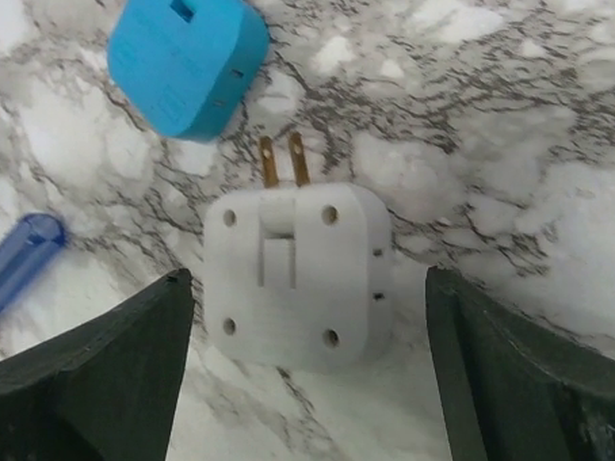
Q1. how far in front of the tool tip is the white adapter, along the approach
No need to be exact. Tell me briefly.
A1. The approach depth from the fingertips to the white adapter is about 1 cm.

